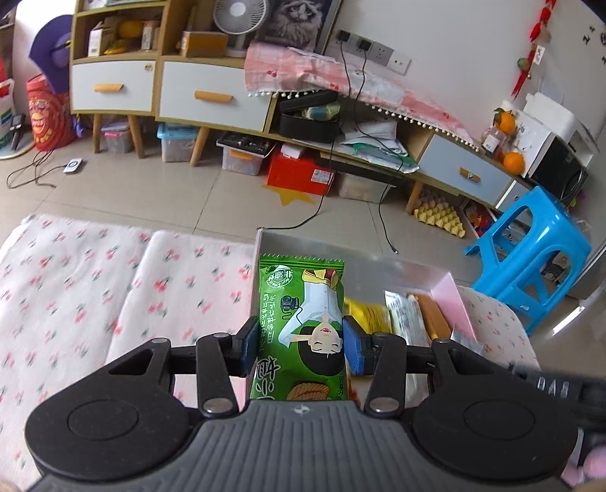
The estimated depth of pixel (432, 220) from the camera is 1114 millimeters.
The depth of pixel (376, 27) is 761 millimeters.
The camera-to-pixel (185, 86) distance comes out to 698 millimeters.
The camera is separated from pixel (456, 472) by 36 millimeters.
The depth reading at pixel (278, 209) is 909 millimeters.
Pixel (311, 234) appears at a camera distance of 872 millimeters.
